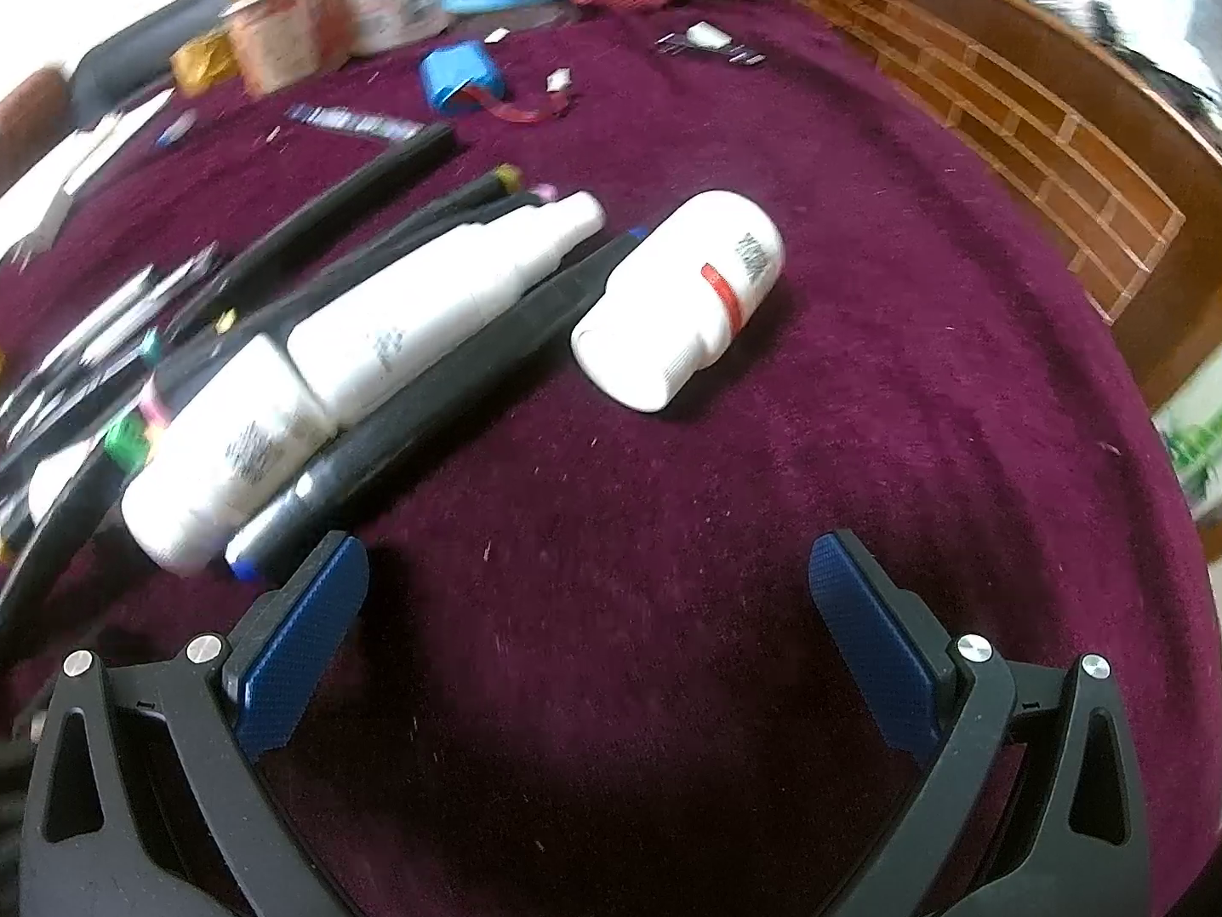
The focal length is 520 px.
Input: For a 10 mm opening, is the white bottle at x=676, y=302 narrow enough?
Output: No.
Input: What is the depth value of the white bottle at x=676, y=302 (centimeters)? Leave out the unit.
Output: 12
